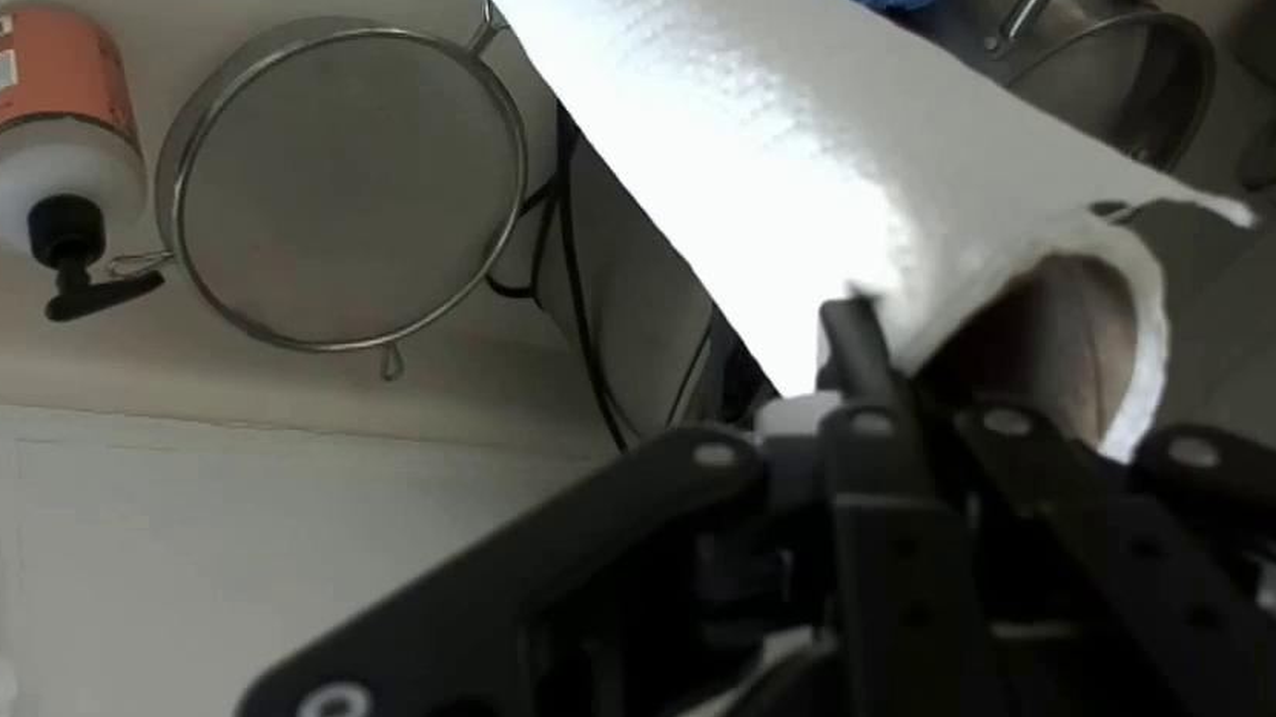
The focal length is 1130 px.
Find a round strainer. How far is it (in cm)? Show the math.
Location: (340, 178)
Edges: (292, 348), (383, 24)
Apparent size = √((383 − 292)² + (348 − 24)²) = 337 px
Actual size ≈ 19.3 cm
Depth = focal length × actual size / apparent size = 1130 × 19.3 / 337 = 64.7 cm
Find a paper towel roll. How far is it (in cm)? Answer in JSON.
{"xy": [831, 163], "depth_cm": 16.9}
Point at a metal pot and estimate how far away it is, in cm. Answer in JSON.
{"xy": [1051, 25], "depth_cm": 67.4}
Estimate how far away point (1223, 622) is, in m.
0.089
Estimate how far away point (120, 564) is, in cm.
54.3
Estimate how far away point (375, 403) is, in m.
0.708
